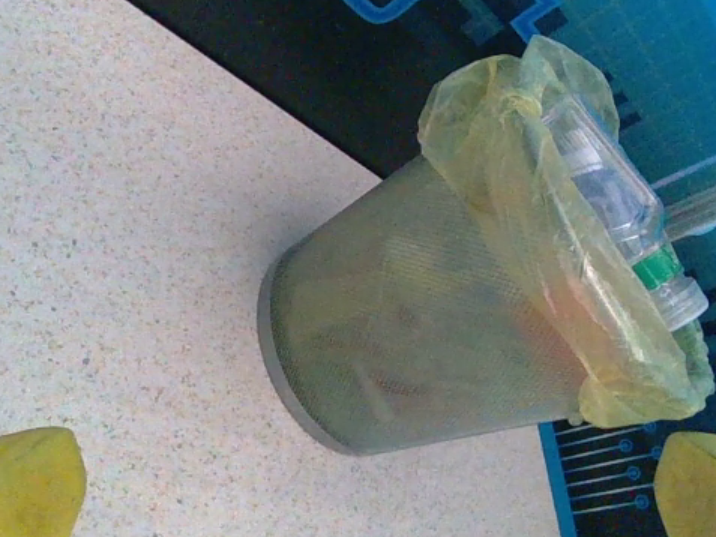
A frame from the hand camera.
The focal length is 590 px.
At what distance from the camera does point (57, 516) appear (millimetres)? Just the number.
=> 89
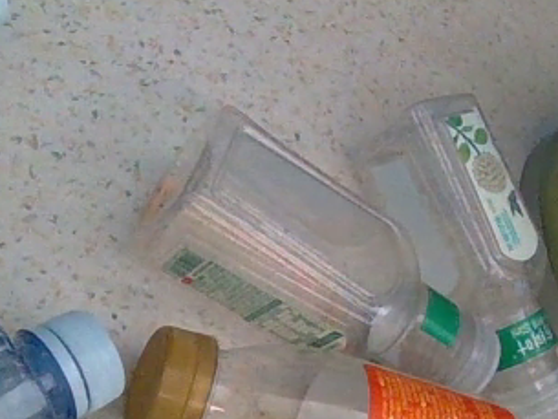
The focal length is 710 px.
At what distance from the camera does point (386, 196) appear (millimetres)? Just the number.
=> 358
